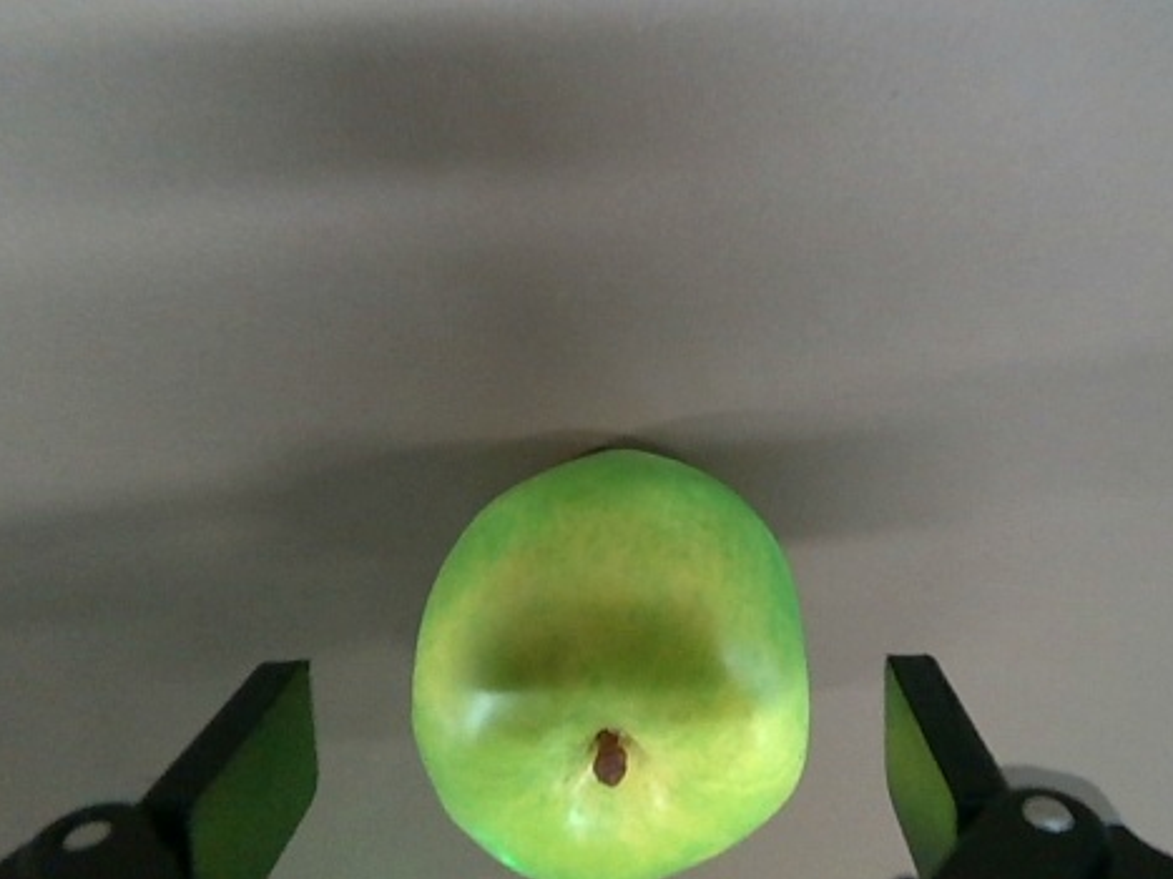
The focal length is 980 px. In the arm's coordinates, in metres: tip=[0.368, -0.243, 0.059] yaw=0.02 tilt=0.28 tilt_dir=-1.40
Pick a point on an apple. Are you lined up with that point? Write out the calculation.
Apple: pixel (611, 664)
Going straight down, the gripper lands at: (600, 636)
Offset right in the image ~ 0.002 m
Offset up in the image ~ -0.005 m
Image right, in the arm's axes = (cos(yaw), sin(yaw)) = (cos(0.02), sin(0.02)) = (1.000, 0.020)
Image up, in the arm's axes = (-sin(yaw), cos(yaw)) = (-0.020, 1.000)
Move = offset right * image right + offset up * image up = 0.002 * (1.000, 0.020) + (-0.005) * (-0.020, 1.000) = (0.002, -0.005) m
Target = tip + move = (0.368, -0.243) + (0.002, -0.005) = (0.370, -0.248) m
Distance to move = sqrt(0.002**2 + (-0.005)**2) = 0.005 m
Lined up (within 0.02 m)? 0.005 < 0.02, so yes
